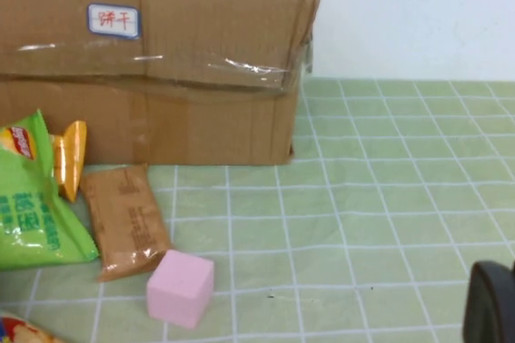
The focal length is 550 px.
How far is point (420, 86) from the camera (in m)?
0.720
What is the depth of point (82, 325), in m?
0.399
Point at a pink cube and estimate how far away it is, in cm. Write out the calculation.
Pixel: (181, 289)
Opposite edges: (169, 322), (190, 254)
Apparent size = sqrt((190 - 169)^2 + (322 - 254)^2) = 71 px
True size ≈ 5.0 cm
Depth = focal length * true size / apparent size = 550 * 5.0 / 71 = 38.7 cm
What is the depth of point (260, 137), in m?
0.533
